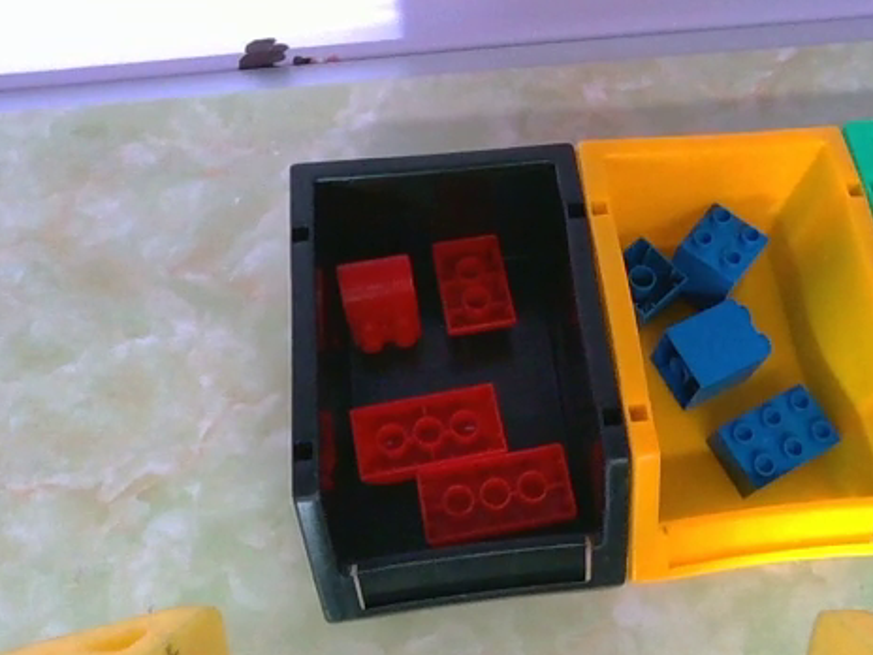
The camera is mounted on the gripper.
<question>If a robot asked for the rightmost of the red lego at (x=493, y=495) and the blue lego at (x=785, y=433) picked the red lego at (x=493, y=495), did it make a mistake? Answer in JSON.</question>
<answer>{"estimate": "yes"}</answer>
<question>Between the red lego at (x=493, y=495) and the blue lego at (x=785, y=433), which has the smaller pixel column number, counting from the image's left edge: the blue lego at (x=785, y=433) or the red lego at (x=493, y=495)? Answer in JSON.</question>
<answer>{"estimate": "the red lego"}</answer>
